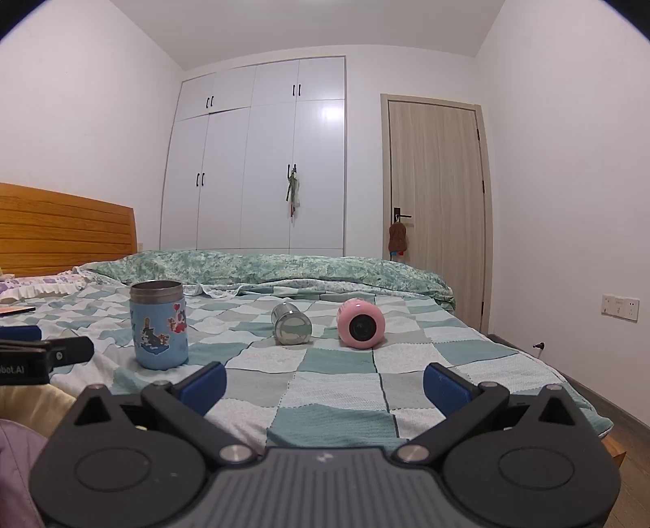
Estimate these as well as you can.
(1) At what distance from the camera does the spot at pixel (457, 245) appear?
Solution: The camera is 2.28 m from the spot at pixel (457, 245).
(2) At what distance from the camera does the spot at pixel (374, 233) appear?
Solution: The camera is 2.34 m from the spot at pixel (374, 233).
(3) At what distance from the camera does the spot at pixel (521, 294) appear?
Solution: The camera is 1.83 m from the spot at pixel (521, 294).
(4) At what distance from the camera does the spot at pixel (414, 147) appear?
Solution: The camera is 2.25 m from the spot at pixel (414, 147).
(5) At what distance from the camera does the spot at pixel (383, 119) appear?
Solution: The camera is 2.25 m from the spot at pixel (383, 119).
